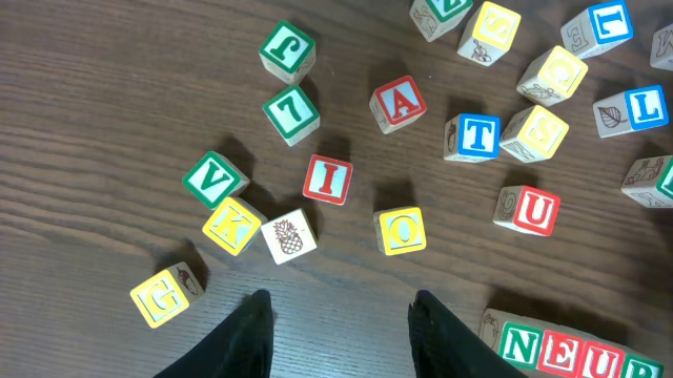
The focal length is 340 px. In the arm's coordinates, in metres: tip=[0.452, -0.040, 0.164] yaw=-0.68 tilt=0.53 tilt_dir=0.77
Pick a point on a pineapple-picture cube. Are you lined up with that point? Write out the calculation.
Pineapple-picture cube: at (286, 231)
Where the gripper would land: (321, 248)
Error right in the image ≈ -0.025 m
Error up in the image ≈ 0.015 m
Image right, in the arm's axes = (cos(yaw), sin(yaw)) = (cos(-0.68), sin(-0.68)) = (0.778, -0.629)
Image up, in the arm's axes = (-sin(yaw), cos(yaw)) = (0.629, 0.778)
Move = error right * image right + error up * image up = -0.025 * (0.778, -0.629) + 0.015 * (0.629, 0.778) = (-0.010, 0.027) m
New position = tip + move = (0.452, -0.040) + (-0.010, 0.027) = (0.442, -0.013) m
Length of the move = sqrt((-0.010)^2 + 0.027^2) = 0.029 m
Lined up (within 0.02 m)? 0.029 >= 0.02, so no
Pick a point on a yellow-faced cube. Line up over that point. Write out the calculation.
Yellow-faced cube: at (398, 222)
Where the gripper would land: (321, 248)
Error right in the image ≈ 0.052 m
Error up in the image ≈ 0.022 m
Image right, in the arm's axes = (cos(yaw), sin(yaw)) = (cos(-0.68), sin(-0.68)) = (0.778, -0.629)
Image up, in the arm's axes = (-sin(yaw), cos(yaw)) = (0.629, 0.778)
Move = error right * image right + error up * image up = 0.052 * (0.778, -0.629) + 0.022 * (0.629, 0.778) = (0.054, -0.016) m
New position = tip + move = (0.452, -0.040) + (0.054, -0.016) = (0.506, -0.056) m
Length of the move = sqrt(0.054^2 + (-0.016)^2) = 0.056 m
Lined up before moving (within 0.02 m)? 0.056 >= 0.02, so no
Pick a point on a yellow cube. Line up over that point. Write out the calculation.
Yellow cube: at (533, 134)
Where the gripper would land: (321, 248)
Error right in the image ≈ 0.151 m
Error up in the image ≈ 0.085 m
Image right, in the arm's axes = (cos(yaw), sin(yaw)) = (cos(-0.68), sin(-0.68)) = (0.778, -0.629)
Image up, in the arm's axes = (-sin(yaw), cos(yaw)) = (0.629, 0.778)
Move = error right * image right + error up * image up = 0.151 * (0.778, -0.629) + 0.085 * (0.629, 0.778) = (0.171, -0.029) m
New position = tip + move = (0.452, -0.040) + (0.171, -0.029) = (0.623, -0.069) m
Length of the move = sqrt(0.171^2 + (-0.029)^2) = 0.173 m
Lined up before moving (within 0.02 m)? 0.173 >= 0.02, so no
